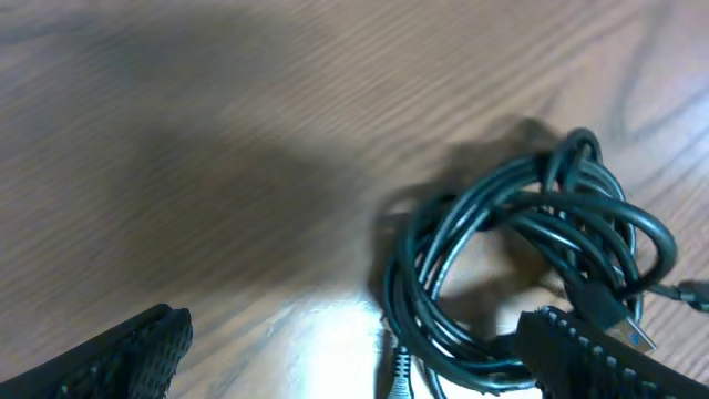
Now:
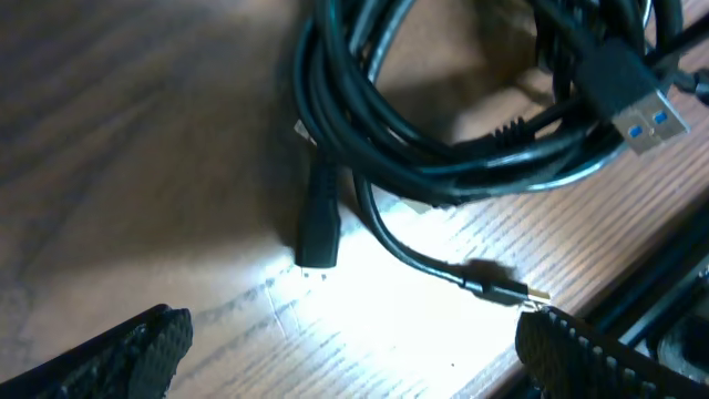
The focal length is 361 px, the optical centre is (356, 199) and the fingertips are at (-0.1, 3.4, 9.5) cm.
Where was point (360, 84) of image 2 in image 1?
[428, 306]
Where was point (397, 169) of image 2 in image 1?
[451, 366]
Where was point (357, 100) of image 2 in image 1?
[426, 316]
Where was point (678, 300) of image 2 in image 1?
out of view
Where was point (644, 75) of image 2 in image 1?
[616, 308]
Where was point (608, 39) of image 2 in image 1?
[590, 281]
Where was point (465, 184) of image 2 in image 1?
[502, 379]
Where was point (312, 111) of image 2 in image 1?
[395, 315]
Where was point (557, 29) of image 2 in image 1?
[556, 267]
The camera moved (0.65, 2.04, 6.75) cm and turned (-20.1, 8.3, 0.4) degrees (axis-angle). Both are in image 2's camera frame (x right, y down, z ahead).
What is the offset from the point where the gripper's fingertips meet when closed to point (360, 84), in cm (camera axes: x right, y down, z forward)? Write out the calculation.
Match in image 1: (428, 306)
Lens distortion: small
Without the rotation = (428, 306) rotated by (20.1, -8.3, -0.4) degrees = (373, 175)
Disparity in y = 175 - 84 = 91 px
Pixels from centre = 175 - 199 = -24 px
Depth = (focal length · move down - pixels from centre · move ahead) / disparity = (361 · 2.04 - (-24) · 6.75) / 91 = (736.44 - (-162)) / 91 = 898.44 / 91 = 9.9 cm
Right of the camera = (x - centre x) · depth / focal length = (360 - 356) · 9.9 / 361 = 0.1 cm
Down from the camera = (y - centre y) · depth / focal length = (84 - 199) · 9.9 / 361 = -3.2 cm
From the fingertips = (right, down, depth) - fingertips = (0.1, -3.2, 9.9) - (-0.1, 3.4, 9.5) = (0.2, -6.6, 0.4) cm
If I closed now, would that point be between the fingertips? no
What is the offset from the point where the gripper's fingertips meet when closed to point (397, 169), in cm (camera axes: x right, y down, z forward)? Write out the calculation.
Match in image 1: (451, 366)
Lens distortion: small
Without the rotation = (451, 366) rotated by (20.1, -8.3, -0.4) degrees = (391, 226)
Disparity in y = 226 - 169 = 57 px
Pixels from centre = 226 - 199 = 27 px
Depth = (focal length · move down - pixels from centre · move ahead) / disparity = (361 · 2.04 - 27 · 6.75) / 57 = (736.44 - 182.25) / 57 = 554.19 / 57 = 9.7 cm
Right of the camera = (x - centre x) · depth / focal length = (397 - 356) · 9.7 / 361 = 1.1 cm
Down from the camera = (y - centre y) · depth / focal length = (169 - 199) · 9.7 / 361 = -0.8 cm
From the fingertips = (right, down, depth) - fingertips = (1.1, -0.8, 9.7) - (-0.1, 3.4, 9.5) = (1.2, -4.2, 0.2) cm
If I closed now, would that point be between the fingertips? no
